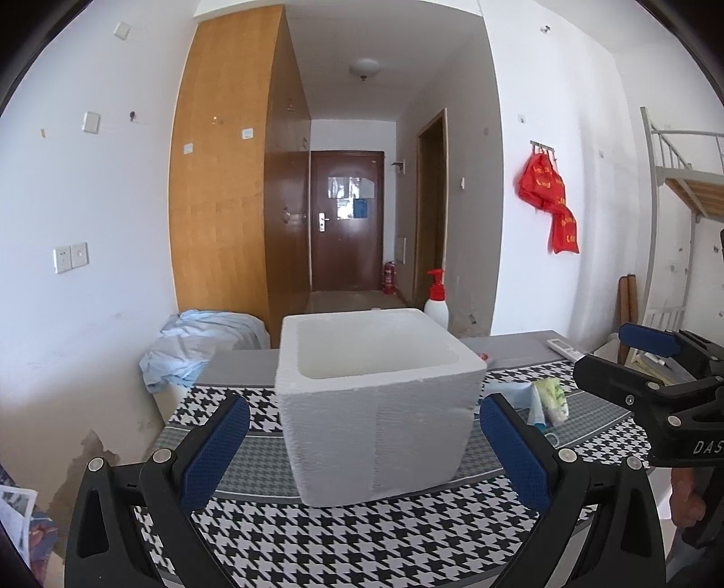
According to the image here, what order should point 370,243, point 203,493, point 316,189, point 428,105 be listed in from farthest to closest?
point 370,243 → point 316,189 → point 428,105 → point 203,493

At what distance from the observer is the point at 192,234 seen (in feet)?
4.168

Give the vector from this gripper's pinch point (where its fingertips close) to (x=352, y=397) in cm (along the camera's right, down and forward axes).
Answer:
(-0.8, 2.6, 6.8)

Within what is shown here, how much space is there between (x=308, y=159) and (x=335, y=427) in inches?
150.58

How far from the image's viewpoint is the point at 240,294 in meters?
1.415

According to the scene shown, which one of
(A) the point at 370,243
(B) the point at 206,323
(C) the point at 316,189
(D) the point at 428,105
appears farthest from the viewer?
(A) the point at 370,243

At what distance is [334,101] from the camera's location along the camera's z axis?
2.638 metres

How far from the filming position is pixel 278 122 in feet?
4.567

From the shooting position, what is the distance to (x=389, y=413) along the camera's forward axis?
211 millimetres

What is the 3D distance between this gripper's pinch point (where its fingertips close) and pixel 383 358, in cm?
24.2

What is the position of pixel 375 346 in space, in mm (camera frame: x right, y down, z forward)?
(15, 41, 363)

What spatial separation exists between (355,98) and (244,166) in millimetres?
2296

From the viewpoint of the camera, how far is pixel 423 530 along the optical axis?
21.6 centimetres

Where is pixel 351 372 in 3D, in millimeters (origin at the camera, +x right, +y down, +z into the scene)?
(-16, 77, 367)

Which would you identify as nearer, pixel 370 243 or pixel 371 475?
pixel 371 475

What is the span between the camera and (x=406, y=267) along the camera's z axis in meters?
3.322

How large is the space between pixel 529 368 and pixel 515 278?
3.631 feet

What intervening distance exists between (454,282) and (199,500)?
211.7 cm

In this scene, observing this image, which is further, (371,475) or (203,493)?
(371,475)

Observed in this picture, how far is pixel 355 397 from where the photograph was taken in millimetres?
199

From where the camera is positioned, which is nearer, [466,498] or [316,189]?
[466,498]

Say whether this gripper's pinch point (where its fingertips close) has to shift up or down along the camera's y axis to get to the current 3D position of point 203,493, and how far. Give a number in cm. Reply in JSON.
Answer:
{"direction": "down", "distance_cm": 2.2}

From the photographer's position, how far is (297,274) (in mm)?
2594

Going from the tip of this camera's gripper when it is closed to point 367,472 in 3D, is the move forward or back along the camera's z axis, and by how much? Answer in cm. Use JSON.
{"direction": "forward", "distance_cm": 10.1}

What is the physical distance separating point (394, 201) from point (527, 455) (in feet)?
13.160

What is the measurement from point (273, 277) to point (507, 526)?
160.2 centimetres

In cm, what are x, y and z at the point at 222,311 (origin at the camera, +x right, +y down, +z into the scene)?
(-77.9, -1.7, 140.1)
